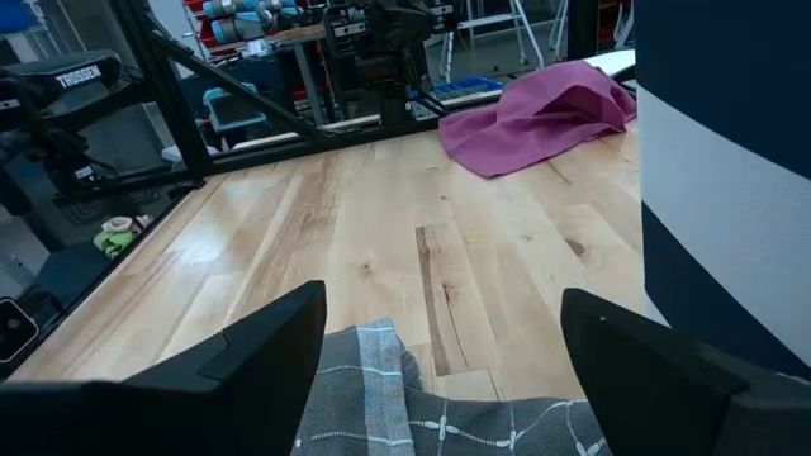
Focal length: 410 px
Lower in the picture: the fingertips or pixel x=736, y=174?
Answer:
the fingertips
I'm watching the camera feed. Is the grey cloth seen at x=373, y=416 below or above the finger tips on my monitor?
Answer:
below
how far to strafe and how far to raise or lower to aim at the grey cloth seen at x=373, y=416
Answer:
left by 27 mm / down by 94 mm
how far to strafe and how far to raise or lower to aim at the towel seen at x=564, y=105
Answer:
right by 175 mm / up by 25 mm
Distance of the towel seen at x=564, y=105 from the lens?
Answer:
484 mm
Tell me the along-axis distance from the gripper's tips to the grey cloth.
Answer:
53 mm
